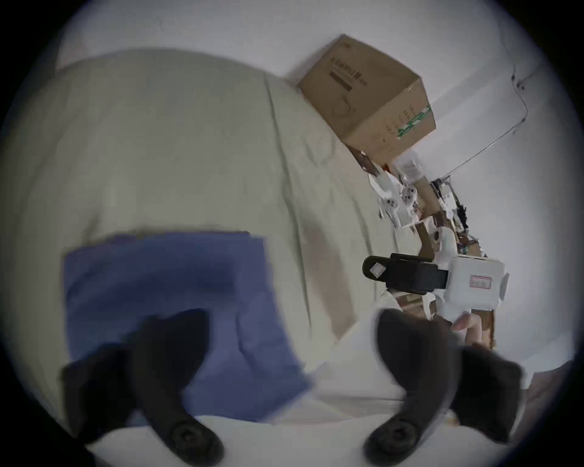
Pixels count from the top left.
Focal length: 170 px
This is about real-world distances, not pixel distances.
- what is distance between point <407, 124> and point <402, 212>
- 48.7 centimetres.
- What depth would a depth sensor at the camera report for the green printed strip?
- 63.1 centimetres.
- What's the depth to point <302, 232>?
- 28.7 centimetres.
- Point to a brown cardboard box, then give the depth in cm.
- <370, 95>, 55.2 centimetres
